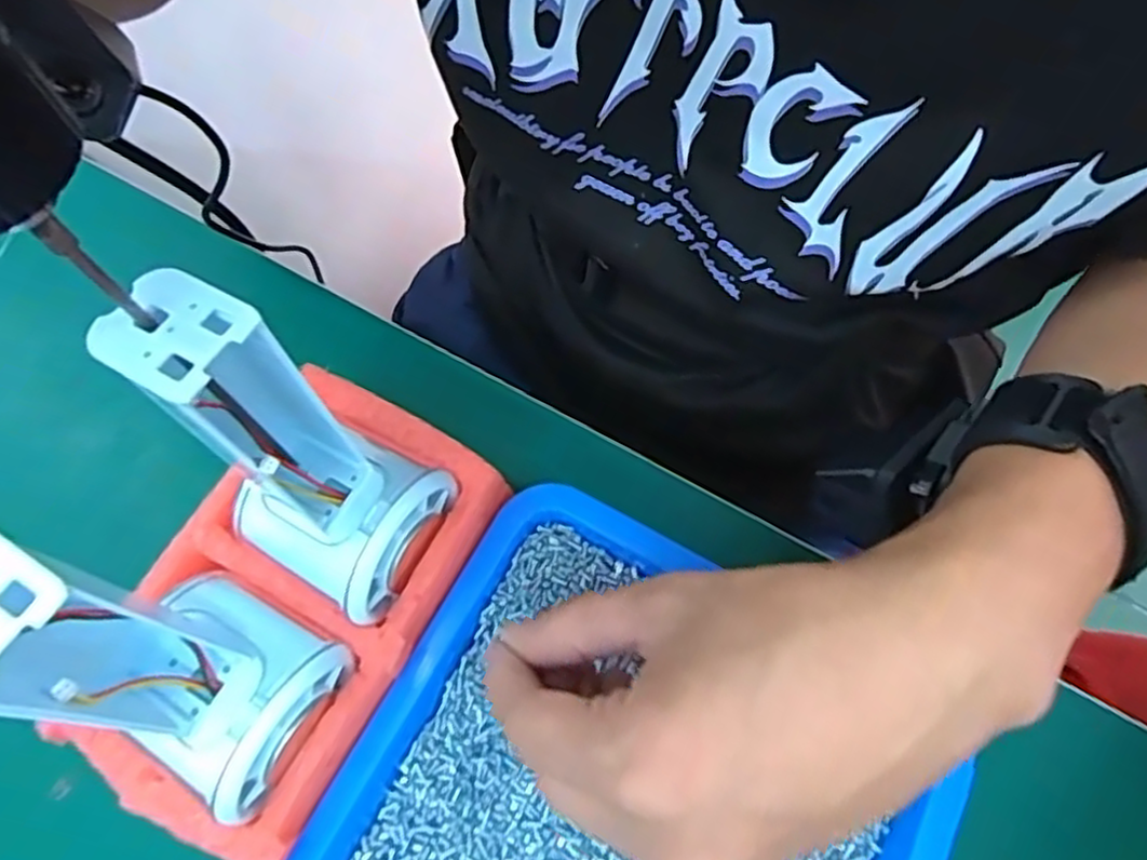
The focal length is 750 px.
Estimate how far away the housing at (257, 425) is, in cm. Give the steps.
Opposite edges: (97, 318), (406, 578)
Real size ≈ 11.8 cm
Size in the image = √((406 - 97)² + (578 - 318)²) = 404 px
Depth = focal length × real size / size in the image = 750 × 11.8 / 404 = 21.9 cm
